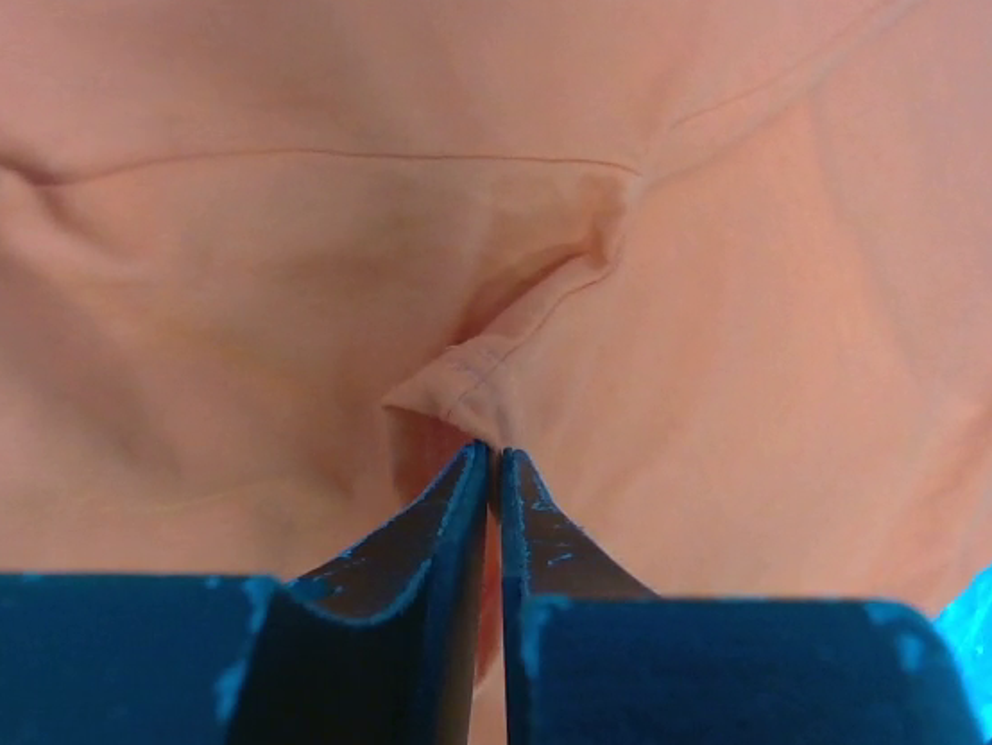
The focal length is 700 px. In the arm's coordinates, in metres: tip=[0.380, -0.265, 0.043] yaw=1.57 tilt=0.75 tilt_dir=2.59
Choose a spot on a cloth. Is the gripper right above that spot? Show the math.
Cloth: pixel (713, 226)
Going straight down, the gripper lands at: (488, 457)
Error right in the image ≈ 0.074 m
Error up in the image ≈ 0.048 m
Image right, in the arm's axes = (cos(yaw), sin(yaw)) = (cos(1.57), sin(1.57)) = (0.001, 1.000)
Image up, in the arm's axes = (-sin(yaw), cos(yaw)) = (-1.000, 0.001)
Move = error right × image right + error up × image up = 0.074 × (0.001, 1.000) + 0.048 × (-1.000, 0.001) = (-0.048, 0.074) m
Target = tip + move = (0.380, -0.265) + (-0.048, 0.074) = (0.332, -0.191) m
Distance to move = √((-0.048)² + 0.074²) = 0.088 m
Lined up (within 0.02 m)? 0.088 ≥ 0.02, so no
